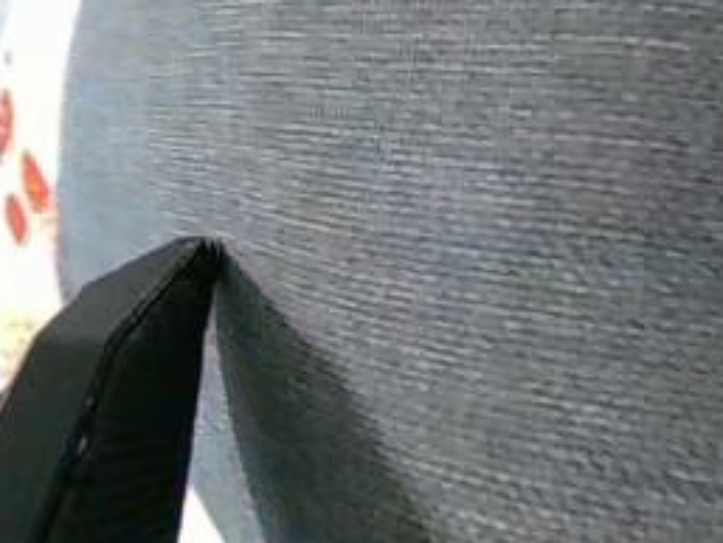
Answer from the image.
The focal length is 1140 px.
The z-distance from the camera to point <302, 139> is 4.0 inches.
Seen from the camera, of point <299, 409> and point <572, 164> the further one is point <299, 409>.
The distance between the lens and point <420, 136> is 3.5 inches.
